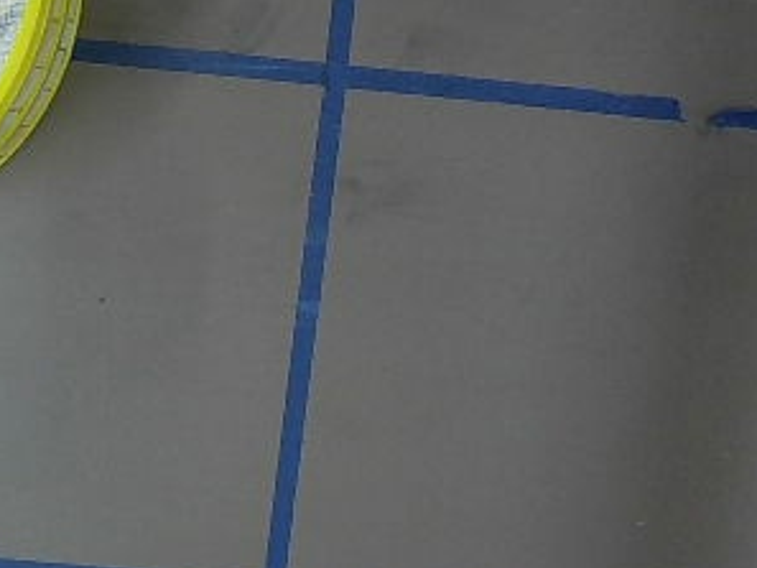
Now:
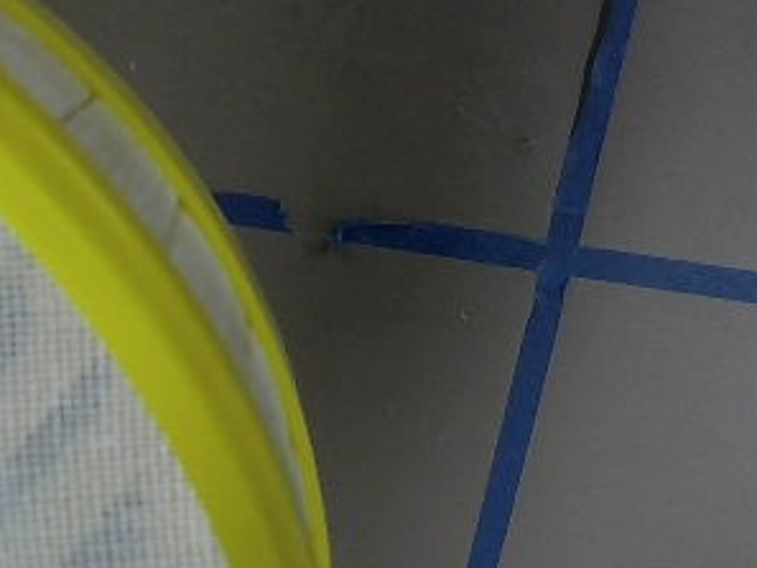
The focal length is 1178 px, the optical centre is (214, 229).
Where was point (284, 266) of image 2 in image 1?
[680, 146]
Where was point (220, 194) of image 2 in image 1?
[638, 97]
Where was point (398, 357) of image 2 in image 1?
out of view
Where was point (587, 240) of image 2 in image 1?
out of view
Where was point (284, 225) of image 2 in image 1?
[680, 116]
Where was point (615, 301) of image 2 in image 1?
out of view
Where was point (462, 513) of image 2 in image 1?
out of view
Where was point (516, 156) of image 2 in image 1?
out of view
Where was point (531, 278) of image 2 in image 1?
out of view
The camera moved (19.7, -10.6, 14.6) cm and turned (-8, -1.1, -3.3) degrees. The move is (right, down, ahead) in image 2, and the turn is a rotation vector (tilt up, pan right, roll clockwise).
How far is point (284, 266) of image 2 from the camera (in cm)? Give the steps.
Match in image 1: (680, 146)
Lens distortion: small
Without the rotation = (680, 146) rotated by (8, 1.1, 3.3) degrees = (724, 5)
Shift in x = 724 - 284 = 440 px
Pixels from centre = 724 - 214 = 510 px
Depth = (focal length * move right - pixels from centre * move ahead) / shift = (1178 * 19.7 - 510 * 14.6) / 440 = (23206.6 - 7446) / 440 = 15760.6 / 440 = 35.8 cm
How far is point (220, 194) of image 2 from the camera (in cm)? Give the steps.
Match in image 1: (638, 97)
Lens distortion: small
Without the rotation = (638, 97) rotated by (8, 1.1, 3.3) degrees = (687, -48)
Shift in x = 687 - 220 = 467 px
Pixels from centre = 687 - 214 = 473 px
Depth = (focal length * move right - pixels from centre * move ahead) / shift = (1178 * 19.7 - 473 * 14.6) / 467 = (23206.6 - 6905.8) / 467 = 16300.8 / 467 = 34.9 cm
